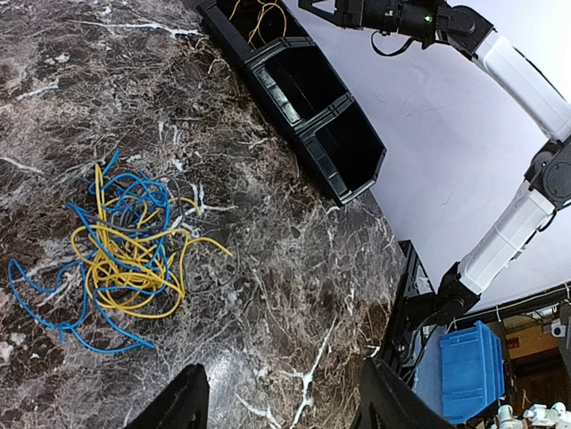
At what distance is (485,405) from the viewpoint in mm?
472

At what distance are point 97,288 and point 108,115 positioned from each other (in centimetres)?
16.0

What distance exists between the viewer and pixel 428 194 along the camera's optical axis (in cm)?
63.4

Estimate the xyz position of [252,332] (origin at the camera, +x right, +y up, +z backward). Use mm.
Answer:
(-25, -112, -279)

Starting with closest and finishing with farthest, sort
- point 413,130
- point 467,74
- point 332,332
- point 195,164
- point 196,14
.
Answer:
point 195,164
point 332,332
point 196,14
point 467,74
point 413,130

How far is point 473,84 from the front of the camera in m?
0.484

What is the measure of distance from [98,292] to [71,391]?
75 mm

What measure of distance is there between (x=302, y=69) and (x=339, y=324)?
427mm

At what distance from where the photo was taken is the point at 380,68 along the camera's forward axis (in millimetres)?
563

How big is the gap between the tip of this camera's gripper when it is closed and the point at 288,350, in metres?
0.229

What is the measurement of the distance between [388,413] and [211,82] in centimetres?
39.1

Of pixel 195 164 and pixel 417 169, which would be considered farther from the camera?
pixel 417 169

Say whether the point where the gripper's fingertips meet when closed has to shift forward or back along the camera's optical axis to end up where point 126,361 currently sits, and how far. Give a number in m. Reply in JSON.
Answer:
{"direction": "forward", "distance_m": 0.095}

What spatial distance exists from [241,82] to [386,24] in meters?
0.232

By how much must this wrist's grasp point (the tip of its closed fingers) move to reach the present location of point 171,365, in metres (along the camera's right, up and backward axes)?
(-0.086, -0.063, -0.119)

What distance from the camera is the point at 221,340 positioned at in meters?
0.253

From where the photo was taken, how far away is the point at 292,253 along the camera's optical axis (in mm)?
363

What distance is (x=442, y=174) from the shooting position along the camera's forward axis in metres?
0.597

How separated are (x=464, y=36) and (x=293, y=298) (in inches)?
16.08

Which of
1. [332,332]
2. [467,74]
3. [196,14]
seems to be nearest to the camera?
[332,332]

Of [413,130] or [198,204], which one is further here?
[413,130]

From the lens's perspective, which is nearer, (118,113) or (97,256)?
(97,256)

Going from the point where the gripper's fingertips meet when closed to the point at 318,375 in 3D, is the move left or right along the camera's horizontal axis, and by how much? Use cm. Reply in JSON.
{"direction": "right", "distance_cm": 4.5}

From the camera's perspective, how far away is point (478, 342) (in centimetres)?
55.2

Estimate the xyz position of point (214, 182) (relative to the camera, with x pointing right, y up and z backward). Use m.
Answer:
(-0.066, 0.034, -0.313)

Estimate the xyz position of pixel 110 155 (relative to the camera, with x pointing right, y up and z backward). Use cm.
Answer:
(-14.4, 5.1, -23.3)

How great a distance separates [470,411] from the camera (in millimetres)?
491
